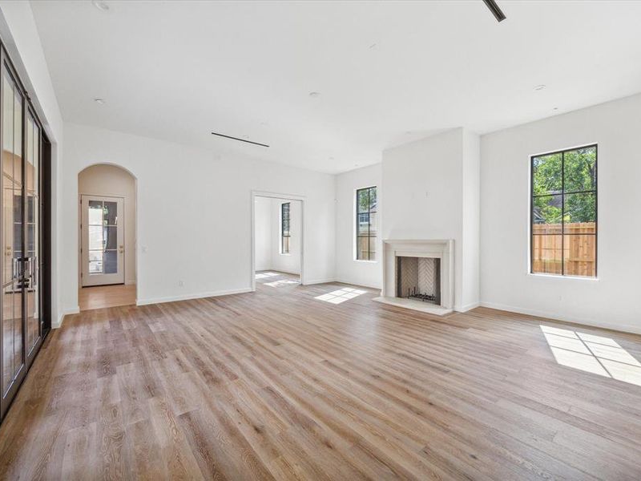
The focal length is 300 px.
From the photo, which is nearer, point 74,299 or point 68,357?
point 68,357

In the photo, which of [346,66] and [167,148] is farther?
[167,148]

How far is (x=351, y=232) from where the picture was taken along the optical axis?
8297 mm

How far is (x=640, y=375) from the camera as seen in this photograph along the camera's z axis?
2674 millimetres

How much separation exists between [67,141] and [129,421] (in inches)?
196

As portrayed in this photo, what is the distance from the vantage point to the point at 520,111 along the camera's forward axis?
173 inches

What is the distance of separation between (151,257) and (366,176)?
17.2 ft

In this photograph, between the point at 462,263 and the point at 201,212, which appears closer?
the point at 462,263

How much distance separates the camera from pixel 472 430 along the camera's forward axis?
1.94 m

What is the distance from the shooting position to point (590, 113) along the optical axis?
422 centimetres

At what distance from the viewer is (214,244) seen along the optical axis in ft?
21.6

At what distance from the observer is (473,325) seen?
431 centimetres

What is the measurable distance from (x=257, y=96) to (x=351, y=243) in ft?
16.2

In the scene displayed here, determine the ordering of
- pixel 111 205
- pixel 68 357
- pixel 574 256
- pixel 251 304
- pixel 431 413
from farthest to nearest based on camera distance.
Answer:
pixel 111 205 > pixel 251 304 > pixel 574 256 > pixel 68 357 > pixel 431 413

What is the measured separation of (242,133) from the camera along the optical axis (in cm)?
549

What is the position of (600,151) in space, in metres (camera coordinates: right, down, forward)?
(3.93, -1.24, 4.14)

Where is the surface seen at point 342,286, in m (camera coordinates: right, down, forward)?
(0.59, 1.19, 7.83)

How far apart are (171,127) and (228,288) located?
3.36 m

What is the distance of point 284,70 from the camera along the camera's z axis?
341 centimetres

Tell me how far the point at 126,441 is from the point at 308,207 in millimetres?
6714

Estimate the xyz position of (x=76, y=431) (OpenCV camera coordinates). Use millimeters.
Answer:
(-1562, 1228, 2008)

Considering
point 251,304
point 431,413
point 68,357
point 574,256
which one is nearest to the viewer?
point 431,413

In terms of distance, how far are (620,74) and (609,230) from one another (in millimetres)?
1968
